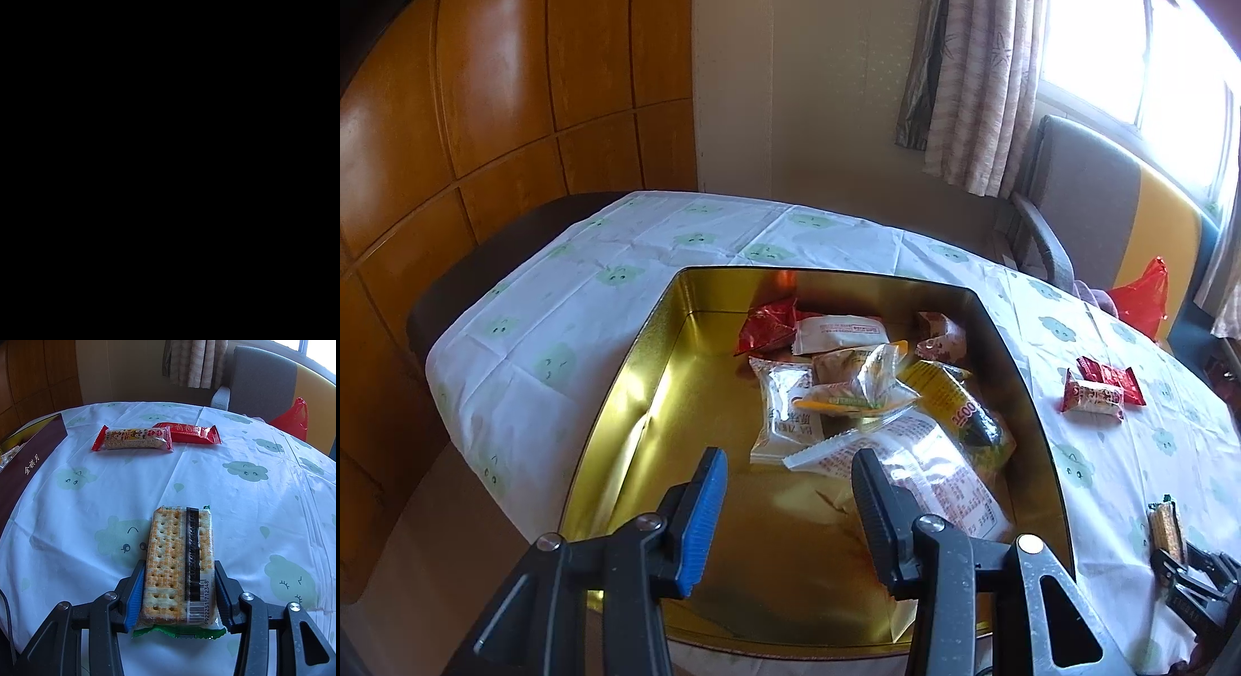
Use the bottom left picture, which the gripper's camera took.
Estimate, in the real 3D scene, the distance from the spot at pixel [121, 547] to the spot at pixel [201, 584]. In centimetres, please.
7.2 cm.
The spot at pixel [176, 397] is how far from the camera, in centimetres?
111.9 cm.
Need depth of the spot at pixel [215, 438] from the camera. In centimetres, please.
24.0 cm.
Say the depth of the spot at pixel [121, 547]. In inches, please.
5.2 in.
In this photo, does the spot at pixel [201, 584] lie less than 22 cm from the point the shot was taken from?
Yep.
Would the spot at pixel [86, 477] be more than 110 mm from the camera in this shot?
Yep.
